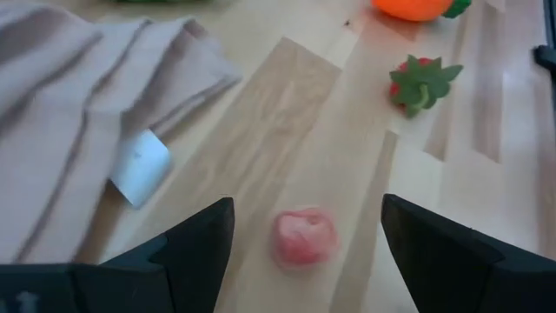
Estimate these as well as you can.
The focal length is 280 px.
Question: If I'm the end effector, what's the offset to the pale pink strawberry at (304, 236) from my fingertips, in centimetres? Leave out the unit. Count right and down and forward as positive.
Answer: (-0.1, 1.3, -0.1)

